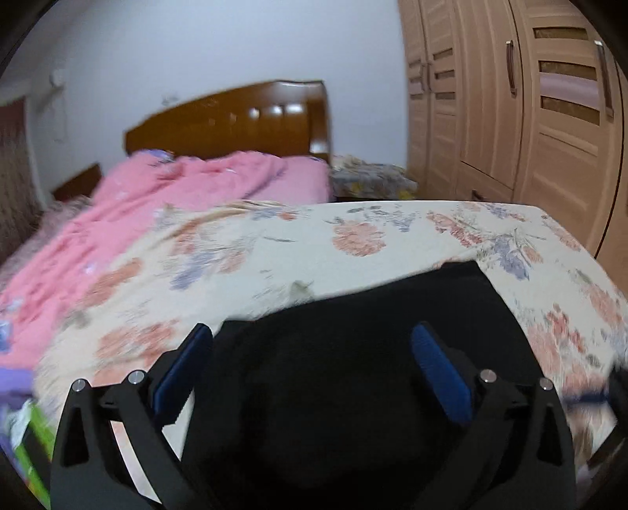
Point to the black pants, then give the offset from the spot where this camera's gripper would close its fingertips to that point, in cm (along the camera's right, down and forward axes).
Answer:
(353, 392), offset (2.9, 5.4, 1.3)

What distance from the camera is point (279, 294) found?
1.008ft

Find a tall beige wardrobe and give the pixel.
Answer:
(530, 117)

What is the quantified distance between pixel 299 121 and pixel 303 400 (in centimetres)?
165.9

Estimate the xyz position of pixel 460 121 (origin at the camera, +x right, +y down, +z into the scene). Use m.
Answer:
(0.691, -0.643, 0.833)

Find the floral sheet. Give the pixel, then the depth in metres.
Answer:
(314, 243), 0.396 metres

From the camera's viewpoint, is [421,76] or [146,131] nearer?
[421,76]

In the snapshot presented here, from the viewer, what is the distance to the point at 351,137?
1.621m

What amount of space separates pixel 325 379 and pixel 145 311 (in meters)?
0.287

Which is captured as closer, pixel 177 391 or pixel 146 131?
pixel 177 391

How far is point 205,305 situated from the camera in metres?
0.301

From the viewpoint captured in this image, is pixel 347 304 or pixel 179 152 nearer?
pixel 347 304

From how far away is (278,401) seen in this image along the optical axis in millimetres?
141

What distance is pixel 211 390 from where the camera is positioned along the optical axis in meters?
0.147

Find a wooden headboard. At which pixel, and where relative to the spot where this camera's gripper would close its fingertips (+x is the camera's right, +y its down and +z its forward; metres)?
(236, 121), offset (-0.530, -1.005, 1.325)

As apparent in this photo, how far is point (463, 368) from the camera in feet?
0.229

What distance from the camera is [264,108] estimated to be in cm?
142.2

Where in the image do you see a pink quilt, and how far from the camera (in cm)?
(177, 196), 85.8 cm

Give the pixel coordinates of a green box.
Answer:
[35, 443]

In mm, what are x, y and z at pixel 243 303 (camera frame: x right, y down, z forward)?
(-87, 56, 299)

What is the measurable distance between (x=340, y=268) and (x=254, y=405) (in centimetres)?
23.1

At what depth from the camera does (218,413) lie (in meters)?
0.134

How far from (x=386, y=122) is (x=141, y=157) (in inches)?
70.78
